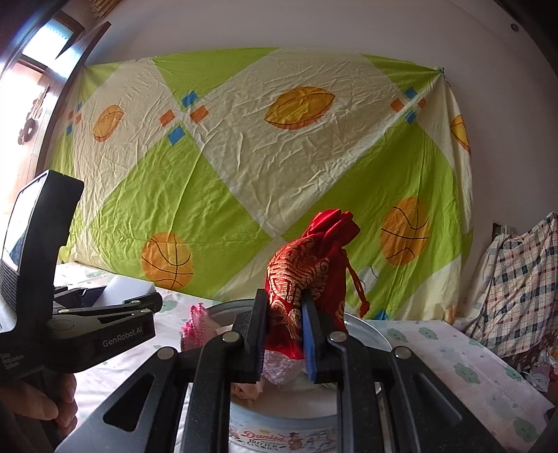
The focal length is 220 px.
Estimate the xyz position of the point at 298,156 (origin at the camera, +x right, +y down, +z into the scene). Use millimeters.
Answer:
(35, -173, 418)

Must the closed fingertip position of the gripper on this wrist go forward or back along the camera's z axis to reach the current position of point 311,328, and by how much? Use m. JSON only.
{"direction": "back", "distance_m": 0.047}

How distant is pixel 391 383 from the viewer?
0.056 m

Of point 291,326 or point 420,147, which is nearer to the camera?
point 291,326

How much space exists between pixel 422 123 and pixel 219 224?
22.33 inches

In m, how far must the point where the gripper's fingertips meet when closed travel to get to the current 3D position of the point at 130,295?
0.143

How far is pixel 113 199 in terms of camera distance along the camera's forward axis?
0.430m

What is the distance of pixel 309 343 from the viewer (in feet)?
0.252

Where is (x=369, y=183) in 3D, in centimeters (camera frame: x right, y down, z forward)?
(19.4, -12.6, 43.4)

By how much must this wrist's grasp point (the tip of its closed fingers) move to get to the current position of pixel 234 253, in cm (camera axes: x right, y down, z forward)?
(-10.1, -0.8, 32.1)

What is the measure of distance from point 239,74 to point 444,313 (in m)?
0.807

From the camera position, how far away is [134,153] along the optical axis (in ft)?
1.370

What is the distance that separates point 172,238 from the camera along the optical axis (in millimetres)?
438

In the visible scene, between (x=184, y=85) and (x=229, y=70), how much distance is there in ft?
0.400

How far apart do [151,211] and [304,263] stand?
1.469 feet

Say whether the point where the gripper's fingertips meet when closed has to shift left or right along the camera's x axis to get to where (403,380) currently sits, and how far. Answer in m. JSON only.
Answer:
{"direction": "right", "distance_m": 0.038}

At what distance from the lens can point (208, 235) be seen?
0.438 metres

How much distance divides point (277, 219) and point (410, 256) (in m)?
0.323

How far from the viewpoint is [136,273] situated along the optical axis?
0.464 m

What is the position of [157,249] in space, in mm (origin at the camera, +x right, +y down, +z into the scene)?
(-292, 22, 443)

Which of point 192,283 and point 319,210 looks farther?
point 192,283

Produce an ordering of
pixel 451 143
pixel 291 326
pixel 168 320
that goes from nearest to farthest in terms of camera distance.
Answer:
pixel 291 326
pixel 168 320
pixel 451 143

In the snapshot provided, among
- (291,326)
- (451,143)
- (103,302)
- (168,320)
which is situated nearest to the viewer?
(291,326)

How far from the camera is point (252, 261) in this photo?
460 mm

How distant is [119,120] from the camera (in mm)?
409

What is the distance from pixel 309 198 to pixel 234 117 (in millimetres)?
247
